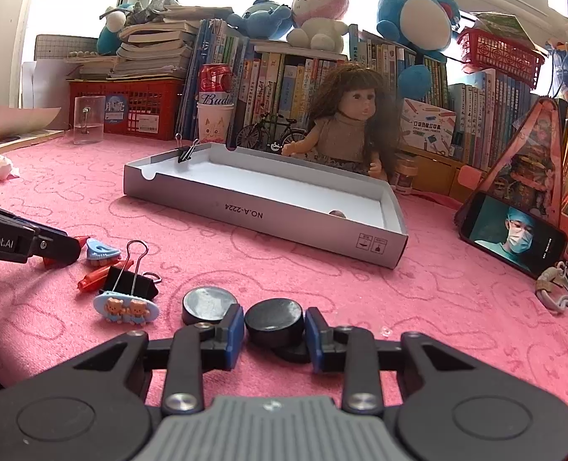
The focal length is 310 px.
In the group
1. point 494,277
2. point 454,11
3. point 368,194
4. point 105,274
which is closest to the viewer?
point 105,274

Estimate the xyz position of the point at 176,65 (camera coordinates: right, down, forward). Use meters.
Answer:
(-0.237, -0.372, 0.600)

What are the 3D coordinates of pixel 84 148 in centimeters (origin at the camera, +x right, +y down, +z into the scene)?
(-38.8, -16.3, 50.4)

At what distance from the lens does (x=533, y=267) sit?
12.80 inches

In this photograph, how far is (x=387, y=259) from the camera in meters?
0.275

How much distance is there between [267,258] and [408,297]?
12.2 cm

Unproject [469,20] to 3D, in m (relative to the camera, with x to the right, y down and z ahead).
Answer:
(0.502, -0.566, 0.581)

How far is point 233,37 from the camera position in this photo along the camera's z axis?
605 millimetres

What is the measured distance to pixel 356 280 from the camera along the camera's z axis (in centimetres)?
25.0

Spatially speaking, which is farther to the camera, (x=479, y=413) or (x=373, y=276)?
(x=373, y=276)

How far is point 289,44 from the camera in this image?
0.611 m

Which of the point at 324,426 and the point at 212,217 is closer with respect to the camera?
the point at 324,426

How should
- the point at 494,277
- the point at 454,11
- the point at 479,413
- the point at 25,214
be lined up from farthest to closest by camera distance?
the point at 454,11 → the point at 494,277 → the point at 25,214 → the point at 479,413

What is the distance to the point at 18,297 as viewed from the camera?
5.75 inches

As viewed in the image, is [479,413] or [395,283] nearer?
[479,413]

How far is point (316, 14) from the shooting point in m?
0.611

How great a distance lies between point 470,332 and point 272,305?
0.542ft

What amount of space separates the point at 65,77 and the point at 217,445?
97.7cm

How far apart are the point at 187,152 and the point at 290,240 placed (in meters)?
0.233

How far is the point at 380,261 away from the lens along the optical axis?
0.277 meters

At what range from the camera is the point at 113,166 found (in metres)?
0.422

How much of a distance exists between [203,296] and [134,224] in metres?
0.132

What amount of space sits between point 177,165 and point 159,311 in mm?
302
